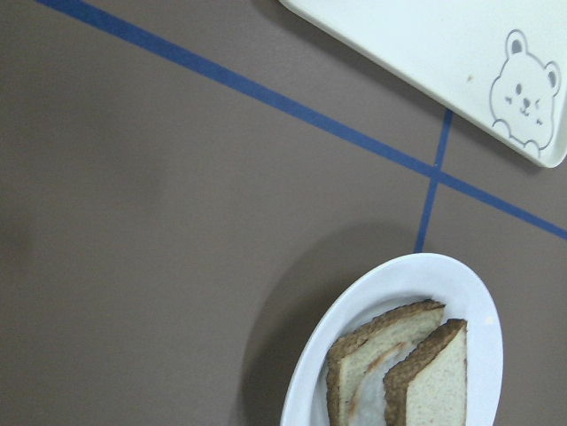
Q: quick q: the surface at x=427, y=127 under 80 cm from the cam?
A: yes
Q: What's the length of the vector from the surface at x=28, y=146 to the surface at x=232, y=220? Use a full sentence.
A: Measured point to point, the surface at x=28, y=146 and the surface at x=232, y=220 are 0.114 m apart.
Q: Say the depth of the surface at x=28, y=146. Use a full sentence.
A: Looking through the camera, the surface at x=28, y=146 is about 0.197 m away.
